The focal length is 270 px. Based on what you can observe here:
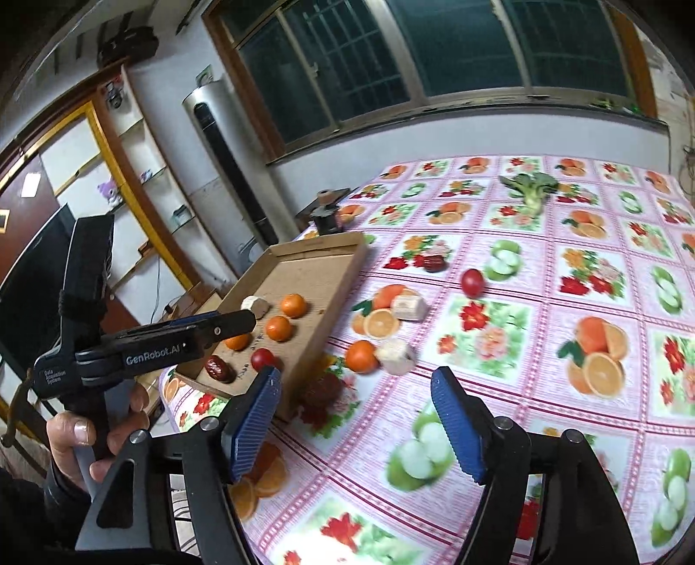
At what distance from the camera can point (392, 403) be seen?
0.219m

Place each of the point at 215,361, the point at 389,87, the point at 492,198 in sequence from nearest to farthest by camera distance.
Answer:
the point at 215,361 → the point at 492,198 → the point at 389,87

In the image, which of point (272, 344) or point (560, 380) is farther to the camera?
point (272, 344)

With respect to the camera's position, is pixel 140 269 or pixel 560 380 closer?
pixel 560 380

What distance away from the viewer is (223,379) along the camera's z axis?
0.299 metres

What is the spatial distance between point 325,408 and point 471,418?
0.628 ft

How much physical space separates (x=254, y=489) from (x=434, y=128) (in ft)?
5.085

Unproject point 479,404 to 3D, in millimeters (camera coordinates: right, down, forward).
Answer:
(49, 45, 84)

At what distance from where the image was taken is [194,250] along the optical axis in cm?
199.1

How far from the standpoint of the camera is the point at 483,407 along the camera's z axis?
0.268ft

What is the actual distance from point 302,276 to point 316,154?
164.2 cm

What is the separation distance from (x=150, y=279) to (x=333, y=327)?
2108 mm

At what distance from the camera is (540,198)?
34.8 cm

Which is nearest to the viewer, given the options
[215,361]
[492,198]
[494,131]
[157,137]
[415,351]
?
[415,351]

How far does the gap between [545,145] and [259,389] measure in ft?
4.741

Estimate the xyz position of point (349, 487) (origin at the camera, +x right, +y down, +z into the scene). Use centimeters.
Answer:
(0.0, 16.0, 16.6)

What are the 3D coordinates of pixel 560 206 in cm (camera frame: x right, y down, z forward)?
(36.4, -13.9, 34.0)

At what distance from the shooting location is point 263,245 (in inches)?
86.92

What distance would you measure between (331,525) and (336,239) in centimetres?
39.8

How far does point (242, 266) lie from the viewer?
236.3 centimetres

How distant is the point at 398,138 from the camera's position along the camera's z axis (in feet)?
4.532

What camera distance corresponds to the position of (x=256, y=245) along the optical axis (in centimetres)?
242.9
